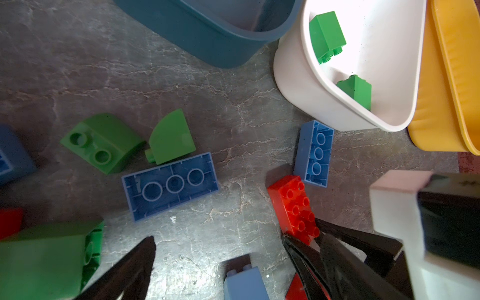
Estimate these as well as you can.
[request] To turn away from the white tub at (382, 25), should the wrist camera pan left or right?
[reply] Left
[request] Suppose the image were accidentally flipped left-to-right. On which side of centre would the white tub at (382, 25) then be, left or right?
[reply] Left
